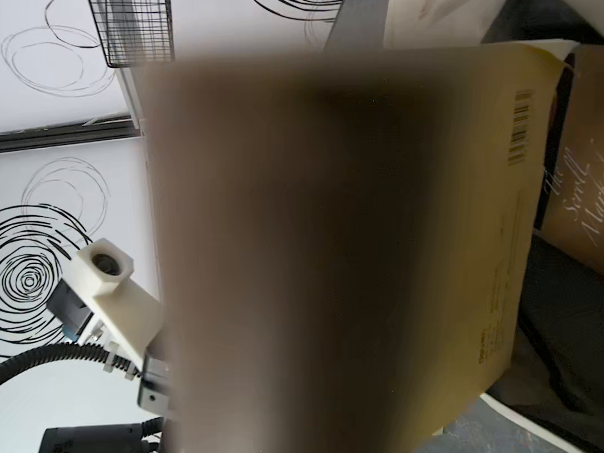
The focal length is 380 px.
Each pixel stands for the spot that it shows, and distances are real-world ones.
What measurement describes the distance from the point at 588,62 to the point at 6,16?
2.511 ft

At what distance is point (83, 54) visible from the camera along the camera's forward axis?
0.66m

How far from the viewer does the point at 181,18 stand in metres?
0.66

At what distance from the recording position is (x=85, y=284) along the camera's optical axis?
216 millimetres

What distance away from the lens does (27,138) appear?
2.659ft

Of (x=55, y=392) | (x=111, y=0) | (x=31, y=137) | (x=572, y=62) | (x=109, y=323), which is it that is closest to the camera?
(x=109, y=323)

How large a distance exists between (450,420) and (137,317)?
0.649 ft

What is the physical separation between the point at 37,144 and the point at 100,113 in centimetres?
16.3

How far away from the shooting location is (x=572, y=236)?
12.53 inches

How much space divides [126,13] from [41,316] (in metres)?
0.60

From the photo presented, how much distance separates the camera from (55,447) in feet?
0.24

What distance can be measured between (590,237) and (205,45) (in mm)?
698

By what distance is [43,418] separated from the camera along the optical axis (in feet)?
2.33

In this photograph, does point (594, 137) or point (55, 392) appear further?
point (55, 392)

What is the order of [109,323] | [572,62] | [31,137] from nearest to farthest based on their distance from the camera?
[109,323] < [572,62] < [31,137]

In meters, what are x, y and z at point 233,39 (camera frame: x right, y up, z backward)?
(-0.144, 0.365, -0.742)

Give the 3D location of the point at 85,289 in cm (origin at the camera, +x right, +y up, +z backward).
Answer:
(-13.0, -3.5, -21.6)

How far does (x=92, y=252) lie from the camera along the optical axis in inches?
9.09

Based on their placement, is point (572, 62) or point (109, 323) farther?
point (572, 62)

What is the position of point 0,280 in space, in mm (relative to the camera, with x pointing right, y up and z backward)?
(-647, -108, -747)

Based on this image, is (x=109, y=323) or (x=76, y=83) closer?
(x=109, y=323)

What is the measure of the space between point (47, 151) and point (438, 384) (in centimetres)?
96.4

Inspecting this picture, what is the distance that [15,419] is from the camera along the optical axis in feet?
2.29
